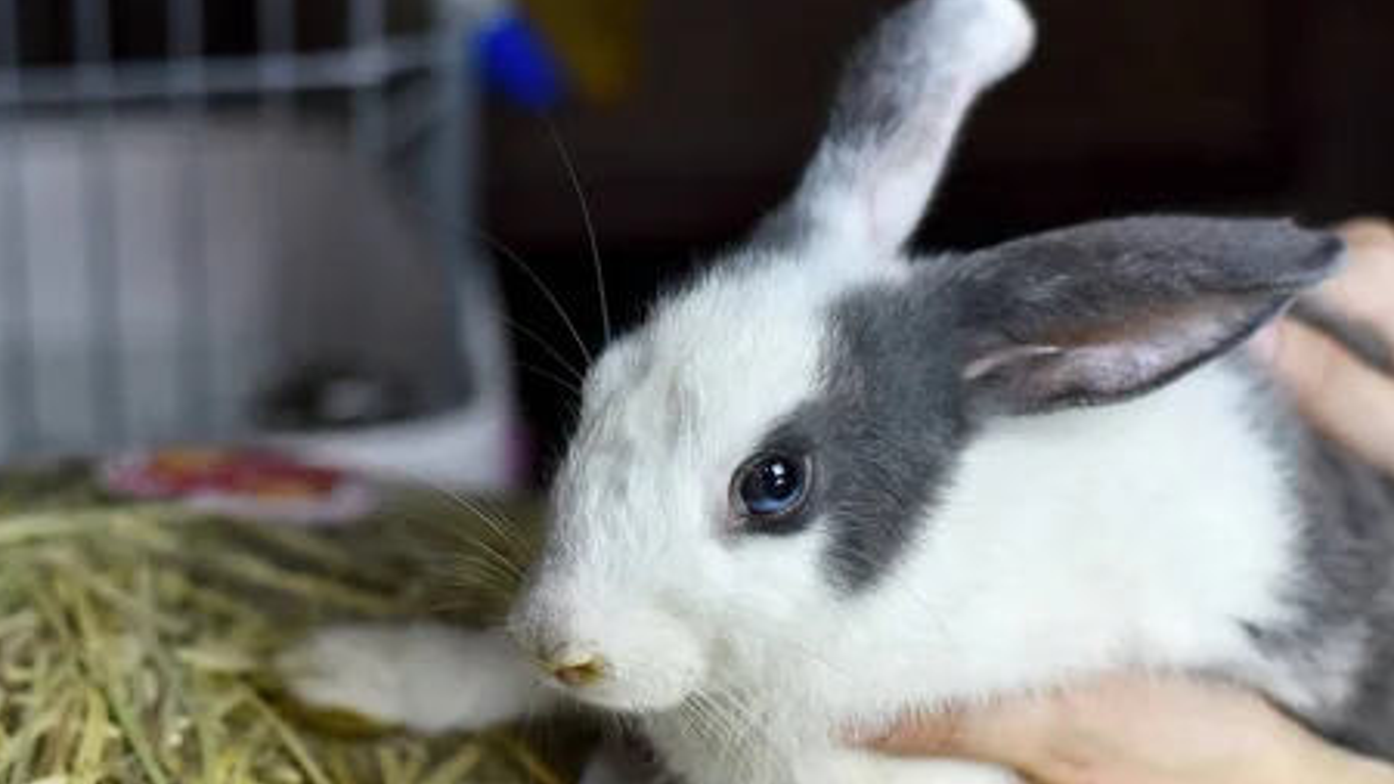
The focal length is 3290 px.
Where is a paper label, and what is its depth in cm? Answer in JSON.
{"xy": [243, 484], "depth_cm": 88.5}
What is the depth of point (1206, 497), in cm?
70.5
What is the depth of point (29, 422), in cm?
120.0
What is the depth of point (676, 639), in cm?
65.9
